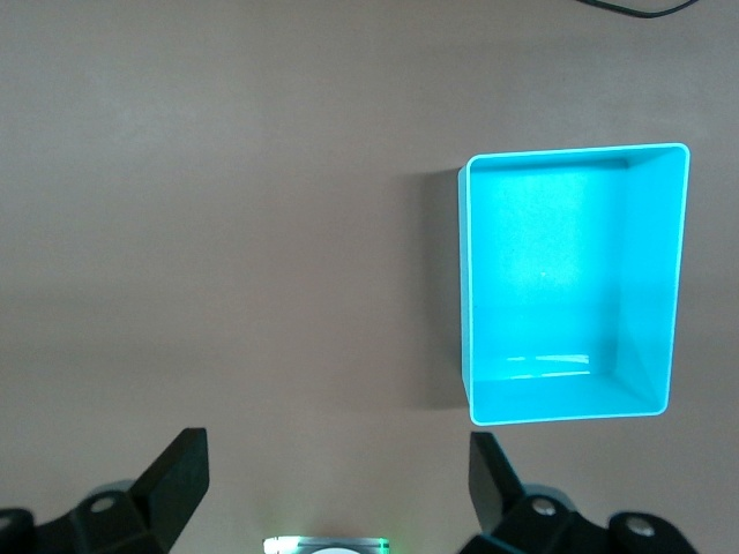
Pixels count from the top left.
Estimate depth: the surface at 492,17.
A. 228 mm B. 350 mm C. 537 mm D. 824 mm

C.

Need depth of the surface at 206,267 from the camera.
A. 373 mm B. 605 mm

B.

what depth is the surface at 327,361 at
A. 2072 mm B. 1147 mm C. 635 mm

C.

